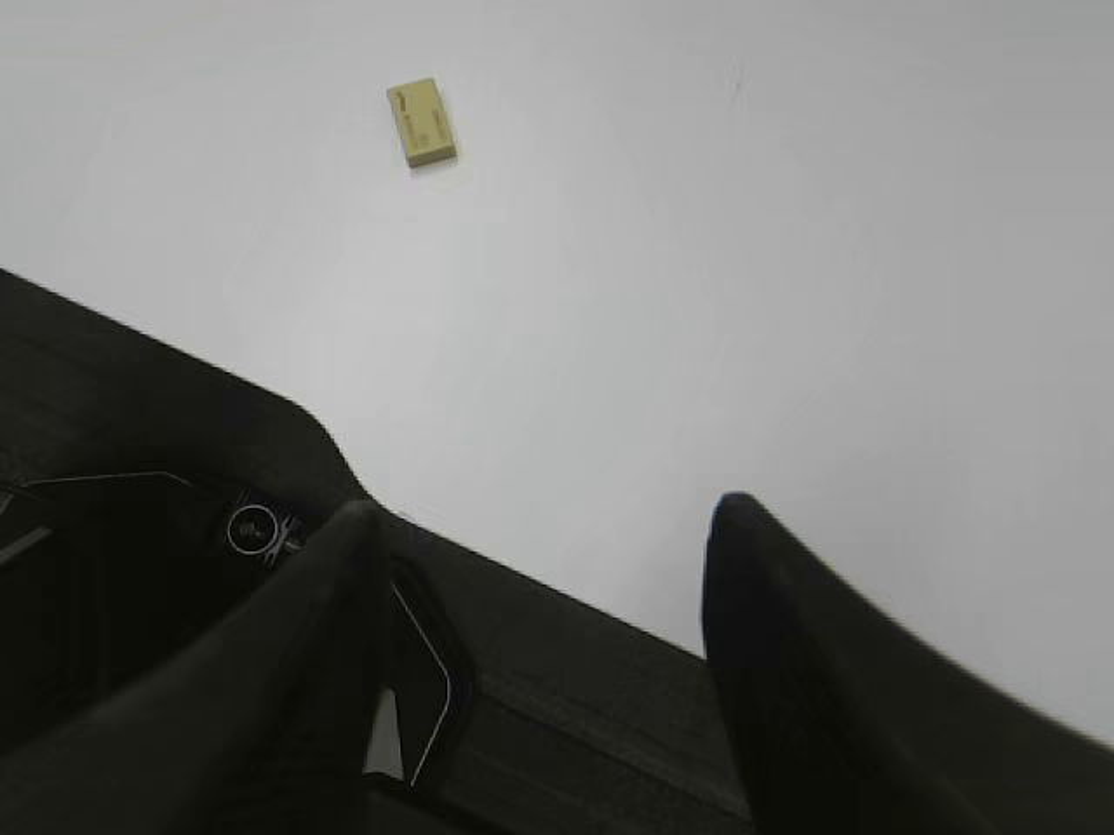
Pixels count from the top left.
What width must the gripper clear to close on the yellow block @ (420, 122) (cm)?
Just about 2.0 centimetres.

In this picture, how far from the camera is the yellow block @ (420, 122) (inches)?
Looks like 14.2 inches.

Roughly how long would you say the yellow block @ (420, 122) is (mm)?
34 millimetres, roughly.

